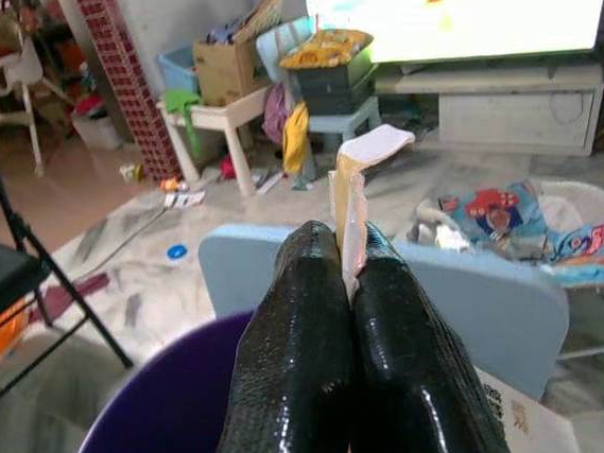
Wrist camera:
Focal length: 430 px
### How much farther from the viewer is the point at (548, 193) than the point at (441, 233)?
Approximately 21.1 cm.

### How much farther from the viewer is the point at (579, 190) than the point at (230, 283)?
Approximately 52.5 cm.

### How much farther from the viewer is the point at (42, 441) than the point at (376, 319)?
Approximately 98.8 cm.

### Please give distance of the point at (441, 233) from the point at (288, 244).
Approximately 89.0 cm.

